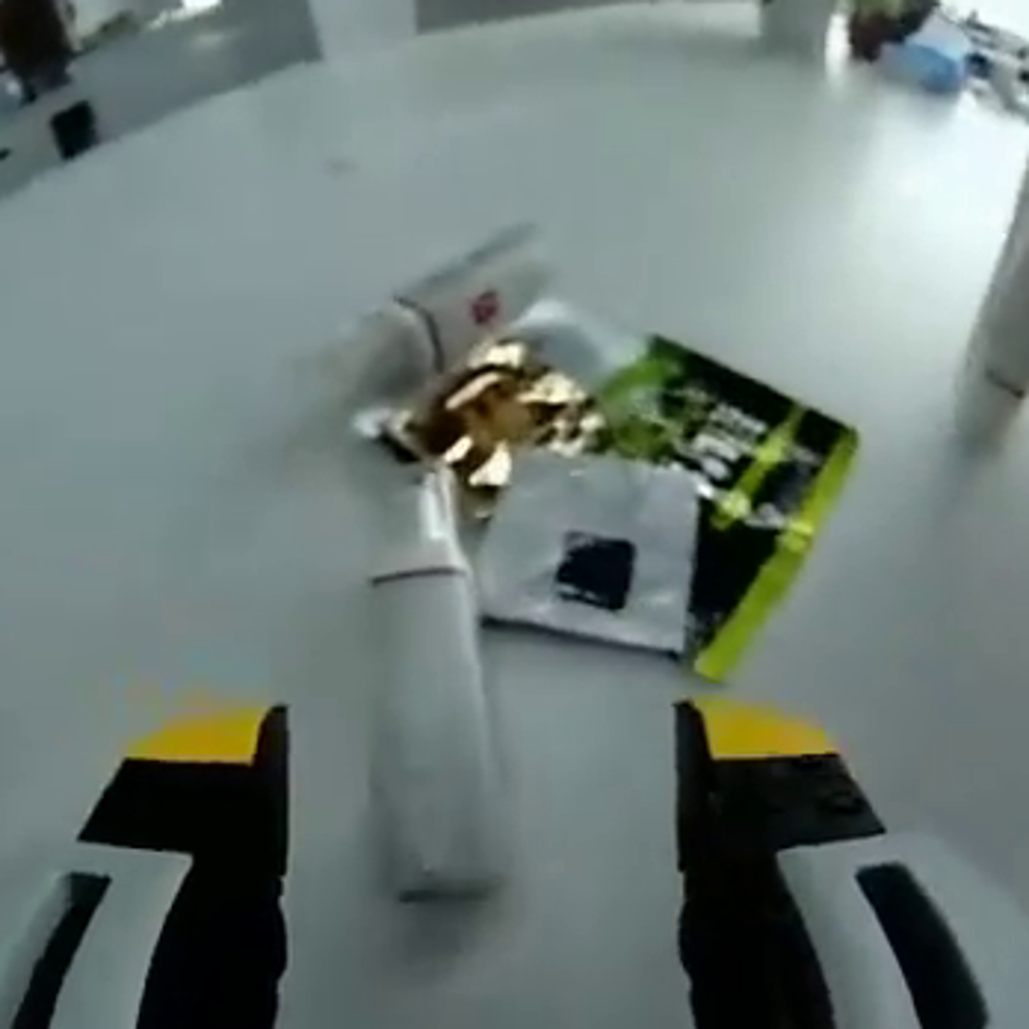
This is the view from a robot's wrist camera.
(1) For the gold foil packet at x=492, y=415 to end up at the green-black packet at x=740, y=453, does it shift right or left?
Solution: right
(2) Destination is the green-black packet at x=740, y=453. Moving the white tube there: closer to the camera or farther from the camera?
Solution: farther
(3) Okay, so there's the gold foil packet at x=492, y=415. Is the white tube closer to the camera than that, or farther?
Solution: closer
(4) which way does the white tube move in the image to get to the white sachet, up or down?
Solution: up
